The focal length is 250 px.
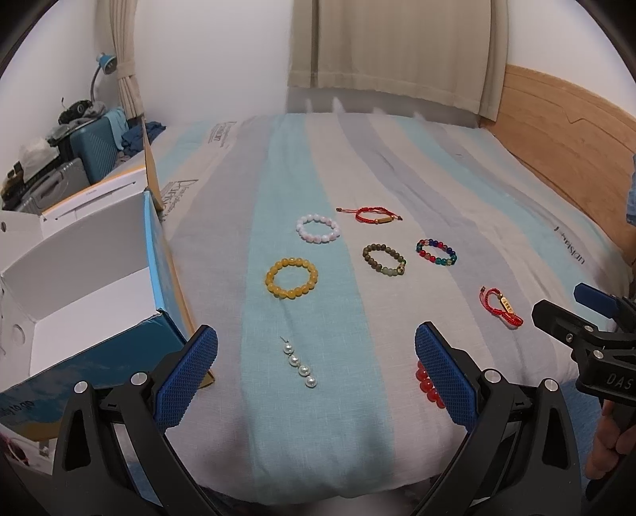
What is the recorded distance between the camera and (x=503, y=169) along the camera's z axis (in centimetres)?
79.0

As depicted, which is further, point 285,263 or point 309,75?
point 309,75

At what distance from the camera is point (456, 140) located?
0.96 metres

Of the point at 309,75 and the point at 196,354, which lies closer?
the point at 196,354

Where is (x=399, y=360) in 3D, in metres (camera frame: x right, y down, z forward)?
(0.088, 0.106, 0.233)

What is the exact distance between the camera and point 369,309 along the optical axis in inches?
11.05

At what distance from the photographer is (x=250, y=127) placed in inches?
36.00

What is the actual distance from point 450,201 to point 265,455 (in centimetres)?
59.0

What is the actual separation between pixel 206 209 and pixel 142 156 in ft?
2.42

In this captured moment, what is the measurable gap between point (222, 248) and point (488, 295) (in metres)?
0.41

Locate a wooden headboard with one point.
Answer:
[565, 131]

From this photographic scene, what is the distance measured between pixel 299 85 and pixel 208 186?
76.4 cm

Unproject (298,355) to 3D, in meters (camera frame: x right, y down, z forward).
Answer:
(-0.018, 0.097, 0.237)

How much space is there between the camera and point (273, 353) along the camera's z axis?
23.8 centimetres

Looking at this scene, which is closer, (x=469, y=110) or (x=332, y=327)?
(x=332, y=327)

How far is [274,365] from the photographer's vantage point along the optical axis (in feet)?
0.74

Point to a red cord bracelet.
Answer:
(374, 214)

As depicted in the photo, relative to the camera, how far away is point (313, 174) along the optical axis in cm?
58.4

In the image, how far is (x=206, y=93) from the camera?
36.97 inches

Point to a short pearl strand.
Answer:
[299,365]
